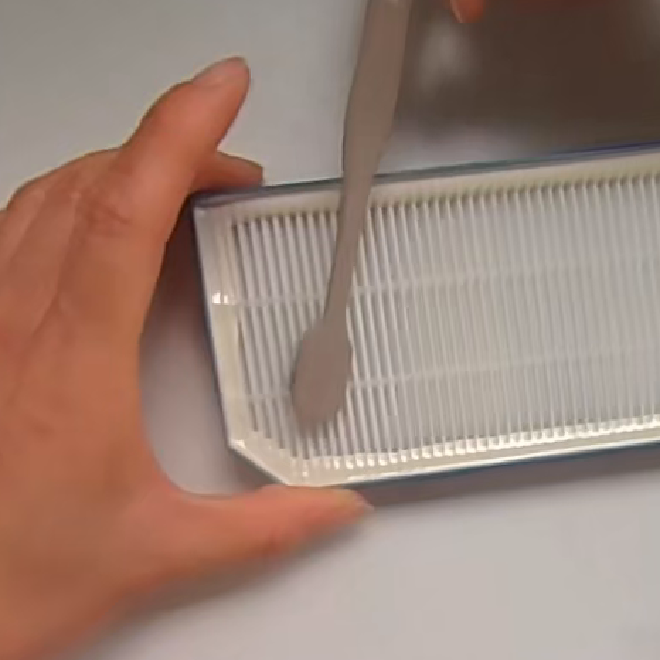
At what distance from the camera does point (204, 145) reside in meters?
0.19

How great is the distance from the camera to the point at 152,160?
0.19 m

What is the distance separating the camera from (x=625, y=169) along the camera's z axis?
22.6 centimetres

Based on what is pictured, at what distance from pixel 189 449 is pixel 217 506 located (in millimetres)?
38

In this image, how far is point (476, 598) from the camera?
0.24 m

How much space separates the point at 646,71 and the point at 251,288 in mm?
134

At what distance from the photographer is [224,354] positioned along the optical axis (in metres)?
0.23

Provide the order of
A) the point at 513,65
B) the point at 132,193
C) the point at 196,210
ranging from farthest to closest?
the point at 513,65, the point at 196,210, the point at 132,193

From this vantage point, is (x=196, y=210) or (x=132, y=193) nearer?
(x=132, y=193)

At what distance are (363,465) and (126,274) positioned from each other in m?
0.09

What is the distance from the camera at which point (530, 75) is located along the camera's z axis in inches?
9.90

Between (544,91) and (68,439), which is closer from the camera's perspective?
(68,439)

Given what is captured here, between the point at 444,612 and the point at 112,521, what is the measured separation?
105mm

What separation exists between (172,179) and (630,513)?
167mm

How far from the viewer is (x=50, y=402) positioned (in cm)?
18.7

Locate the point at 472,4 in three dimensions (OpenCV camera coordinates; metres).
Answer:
(0.034, -0.075, 0.197)

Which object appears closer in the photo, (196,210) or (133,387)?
(133,387)

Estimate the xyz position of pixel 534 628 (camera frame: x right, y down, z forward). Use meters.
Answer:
(0.063, 0.093, 0.242)

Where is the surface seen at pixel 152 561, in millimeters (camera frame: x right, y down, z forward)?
(-44, 58, 206)

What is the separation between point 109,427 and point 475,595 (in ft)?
0.40

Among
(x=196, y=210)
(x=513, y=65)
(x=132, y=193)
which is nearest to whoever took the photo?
(x=132, y=193)

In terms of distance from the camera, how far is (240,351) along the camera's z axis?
0.23 meters

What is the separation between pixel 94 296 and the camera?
186 millimetres
